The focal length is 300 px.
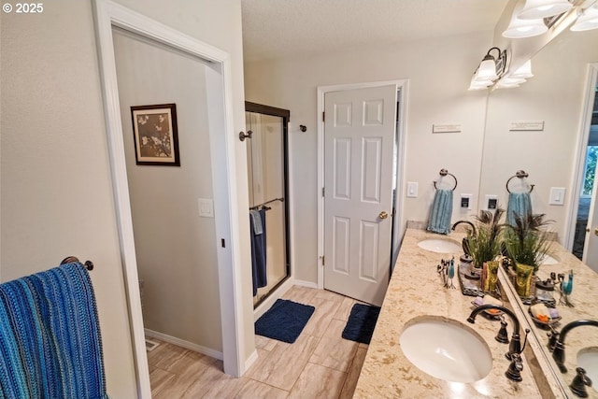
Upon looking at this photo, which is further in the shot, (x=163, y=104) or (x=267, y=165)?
(x=267, y=165)

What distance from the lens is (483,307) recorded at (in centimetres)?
112

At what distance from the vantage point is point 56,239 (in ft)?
3.11

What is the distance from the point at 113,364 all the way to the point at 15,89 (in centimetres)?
99

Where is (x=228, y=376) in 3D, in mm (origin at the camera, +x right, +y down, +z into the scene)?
(-491, 1229, 2094)

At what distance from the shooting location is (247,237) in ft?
6.77

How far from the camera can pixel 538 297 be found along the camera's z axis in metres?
1.19

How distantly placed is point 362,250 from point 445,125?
4.46 ft

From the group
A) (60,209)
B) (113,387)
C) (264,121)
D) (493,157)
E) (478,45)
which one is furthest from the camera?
(264,121)

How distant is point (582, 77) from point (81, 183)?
1.66 meters

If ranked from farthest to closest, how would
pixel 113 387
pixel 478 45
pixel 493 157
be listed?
pixel 478 45
pixel 493 157
pixel 113 387

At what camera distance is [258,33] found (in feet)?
7.72

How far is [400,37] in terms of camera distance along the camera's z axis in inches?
96.5

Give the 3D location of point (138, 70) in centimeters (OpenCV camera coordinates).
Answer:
(-111, -89, 208)

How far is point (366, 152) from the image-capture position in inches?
110

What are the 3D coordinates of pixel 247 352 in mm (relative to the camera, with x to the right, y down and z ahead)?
(-373, 1102, 2164)

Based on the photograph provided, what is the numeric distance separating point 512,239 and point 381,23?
1703 mm

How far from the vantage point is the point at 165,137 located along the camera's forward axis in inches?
82.3

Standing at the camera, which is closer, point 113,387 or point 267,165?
point 113,387

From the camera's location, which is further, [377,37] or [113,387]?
[377,37]

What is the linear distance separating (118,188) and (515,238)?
1679 mm

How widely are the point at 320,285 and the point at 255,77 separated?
2.34 metres

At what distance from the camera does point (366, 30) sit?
230 cm
